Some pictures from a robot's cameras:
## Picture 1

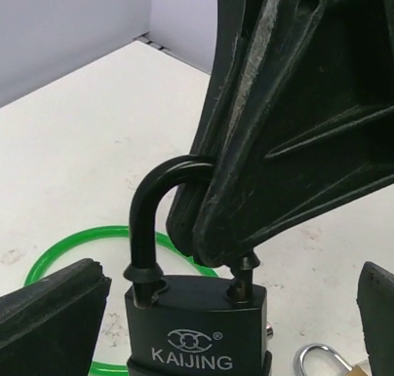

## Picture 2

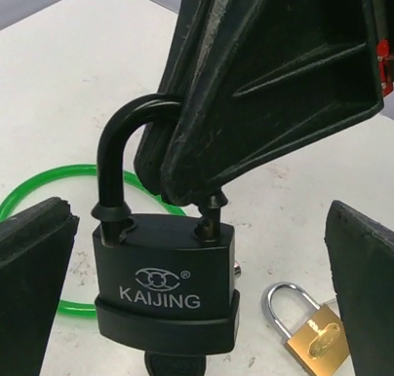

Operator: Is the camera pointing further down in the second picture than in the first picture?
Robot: yes
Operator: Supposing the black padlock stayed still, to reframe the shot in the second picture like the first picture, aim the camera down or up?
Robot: up
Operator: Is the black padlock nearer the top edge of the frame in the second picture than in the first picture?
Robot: yes
